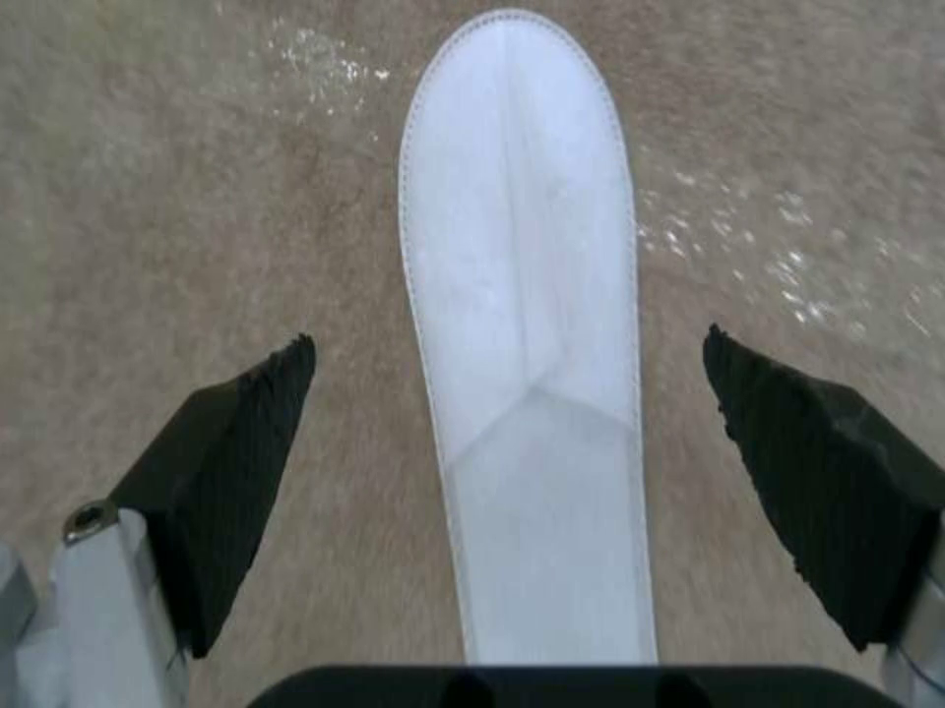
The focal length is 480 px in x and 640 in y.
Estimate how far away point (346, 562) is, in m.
0.239
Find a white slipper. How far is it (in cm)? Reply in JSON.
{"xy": [520, 232], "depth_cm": 22.3}
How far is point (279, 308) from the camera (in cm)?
25.2
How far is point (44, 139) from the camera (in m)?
0.279
